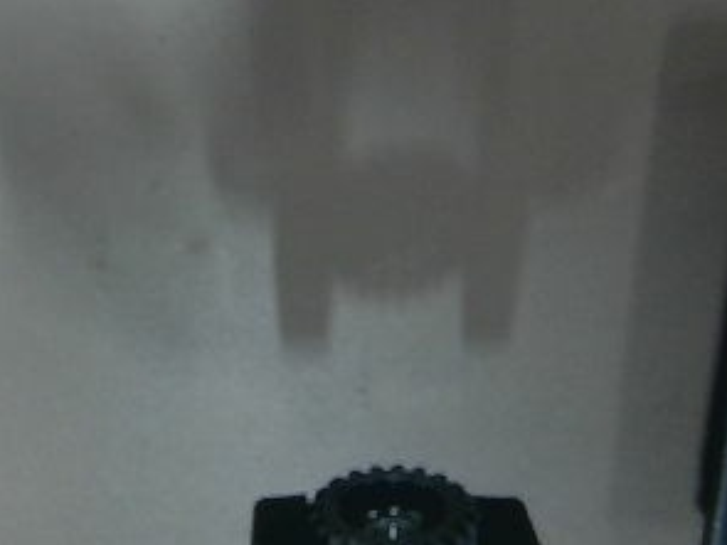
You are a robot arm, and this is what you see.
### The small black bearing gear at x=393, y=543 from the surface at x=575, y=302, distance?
around 2.2 inches

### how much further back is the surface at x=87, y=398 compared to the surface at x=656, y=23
around 1.0 inches

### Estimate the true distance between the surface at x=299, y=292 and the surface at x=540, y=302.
around 1.5 inches

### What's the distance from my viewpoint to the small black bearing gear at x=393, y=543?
around 5.7 inches

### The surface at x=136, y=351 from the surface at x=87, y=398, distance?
around 0.5 inches

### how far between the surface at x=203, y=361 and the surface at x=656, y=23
around 3.4 inches

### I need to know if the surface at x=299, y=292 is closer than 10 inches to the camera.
yep

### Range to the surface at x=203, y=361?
around 7.2 inches

